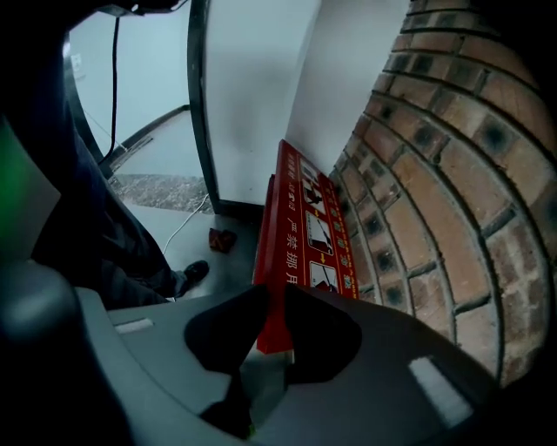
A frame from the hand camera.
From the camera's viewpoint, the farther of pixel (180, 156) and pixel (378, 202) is pixel (180, 156).
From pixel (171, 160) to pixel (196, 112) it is 1.237m.
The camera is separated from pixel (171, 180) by 1.027m.
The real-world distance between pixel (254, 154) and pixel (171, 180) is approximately 1.009m.
